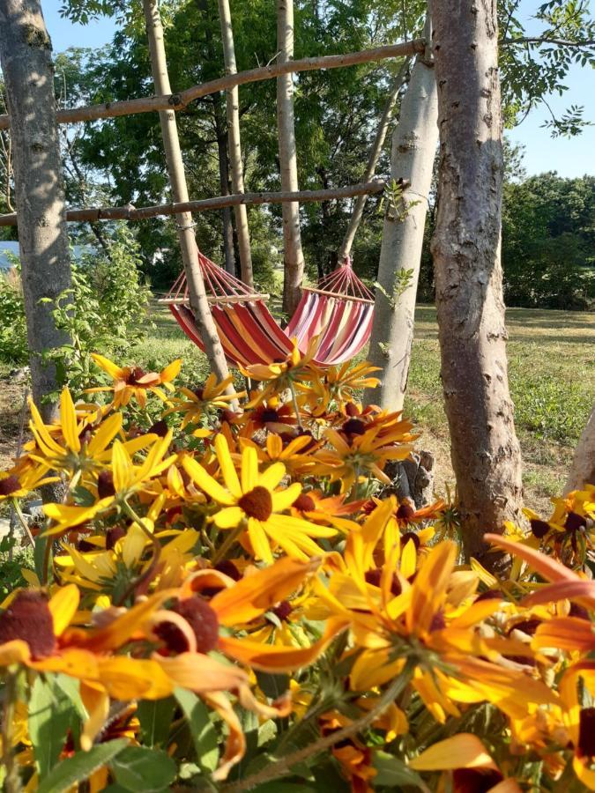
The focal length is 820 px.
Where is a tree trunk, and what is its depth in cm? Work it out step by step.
Location: (405, 240)
Edges: (386, 409), (423, 62)
Apparent size = sqrt((423 - 386)**2 + (409 - 62)**2) = 349 px
Physical size ~ 167.5 cm
Depth = focal length * physical size / apparent size = 820 * 167.5 / 349 = 393.6 cm
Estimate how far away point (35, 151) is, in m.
3.819
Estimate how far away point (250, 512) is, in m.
2.344
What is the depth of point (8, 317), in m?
5.744
